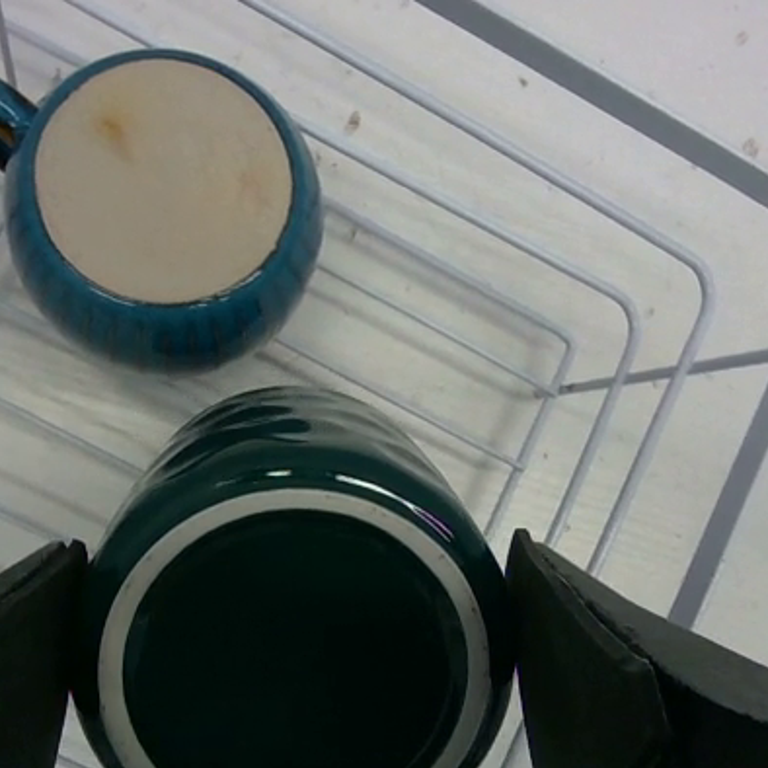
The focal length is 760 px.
### If this photo were rotated 180 degrees, would the dark teal mug at pixel (291, 683) end up to the left or right of the blue mug at pixel (164, 215)?
Left.

### If you numbered the blue mug at pixel (164, 215) and the dark teal mug at pixel (291, 683) from left to right, which would get number 1: the blue mug at pixel (164, 215) or the dark teal mug at pixel (291, 683)?
The blue mug.

### Rotating the picture 90 degrees counterclockwise, which would sit farther left, the dark teal mug at pixel (291, 683) or the blue mug at pixel (164, 215)?
The blue mug.

